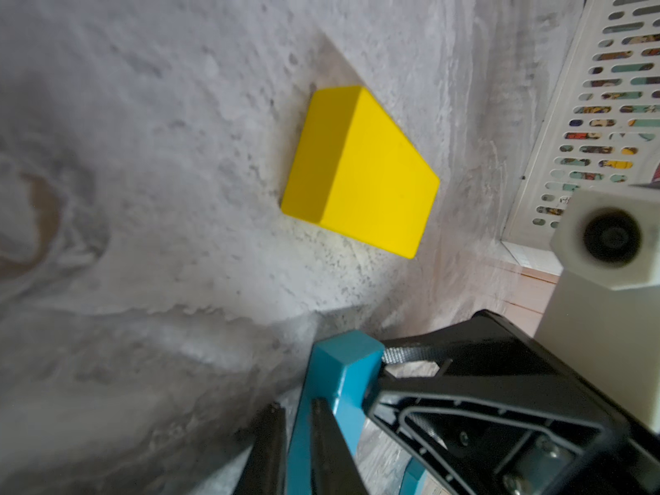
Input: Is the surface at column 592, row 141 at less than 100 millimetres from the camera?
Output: No
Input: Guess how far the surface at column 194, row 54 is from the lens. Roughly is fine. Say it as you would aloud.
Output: Forty-six millimetres
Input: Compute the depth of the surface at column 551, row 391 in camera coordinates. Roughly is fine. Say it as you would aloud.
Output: One hundred ten millimetres
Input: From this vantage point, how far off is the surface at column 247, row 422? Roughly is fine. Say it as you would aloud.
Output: Eighty-two millimetres
